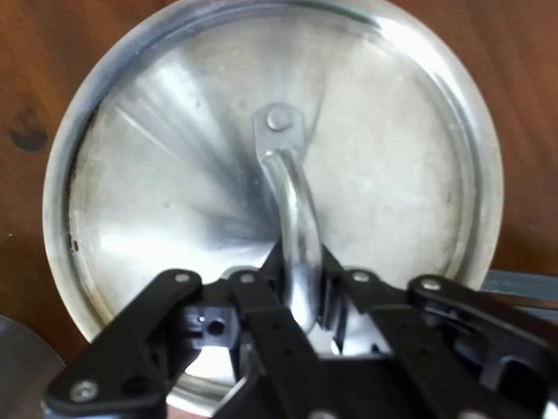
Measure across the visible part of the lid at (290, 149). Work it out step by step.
Real size ≈ 17.4 cm
Edges: (46, 181), (491, 123)
Apparent size = sqrt((491 - 46)^2 + (181 - 123)^2) = 449 px
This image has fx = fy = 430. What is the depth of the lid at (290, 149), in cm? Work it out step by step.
Depth = focal length * real size / apparent size = 430 * 17.4 / 449 = 16.7 cm
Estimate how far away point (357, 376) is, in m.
0.090
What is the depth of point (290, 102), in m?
0.165
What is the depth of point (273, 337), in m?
0.093
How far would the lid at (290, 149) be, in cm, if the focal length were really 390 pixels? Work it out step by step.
Depth = focal length * real size / apparent size = 390 * 17.4 / 449 = 15.1 cm
